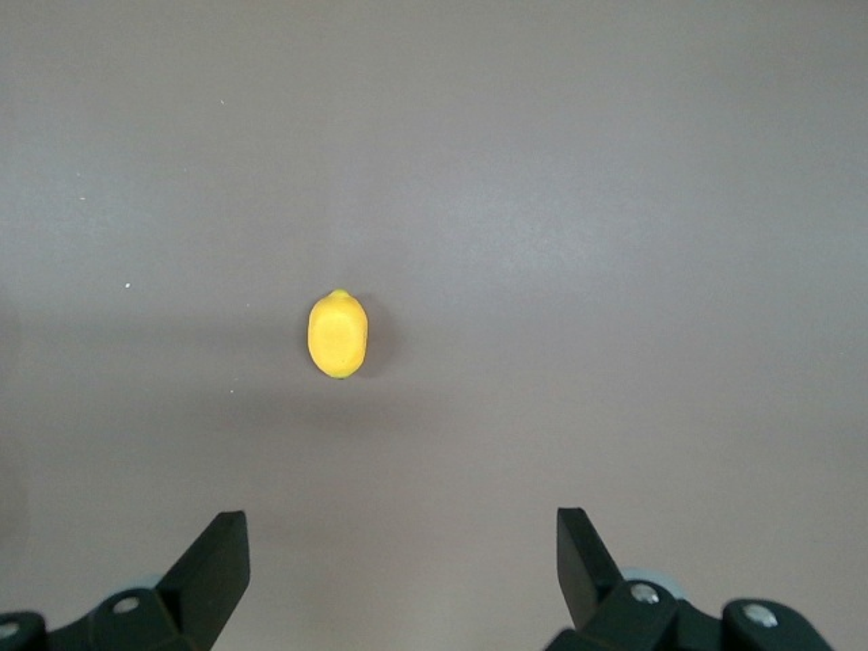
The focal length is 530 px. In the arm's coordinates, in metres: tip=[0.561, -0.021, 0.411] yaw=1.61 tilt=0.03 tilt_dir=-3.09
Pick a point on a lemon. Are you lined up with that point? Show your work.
Lemon: at (339, 319)
Going straight down, the gripper lands at: (424, 348)
Offset right in the image ≈ -0.082 m
Offset up in the image ≈ 0.037 m
Image right, in the arm's axes = (cos(yaw), sin(yaw)) = (cos(1.61), sin(1.61)) = (-0.039, 0.999)
Image up, in the arm's axes = (-sin(yaw), cos(yaw)) = (-0.999, -0.039)
Move = offset right × image right + offset up × image up = -0.082 × (-0.039, 0.999) + 0.037 × (-0.999, -0.039) = (-0.034, -0.083) m
Goal = tip + move = (0.561, -0.021) + (-0.034, -0.083) = (0.527, -0.104) m
Length of the move = √((-0.034)² + (-0.083)²) = 0.090 m
Lined up (within 0.02 m)? 0.090 ≥ 0.02, so no
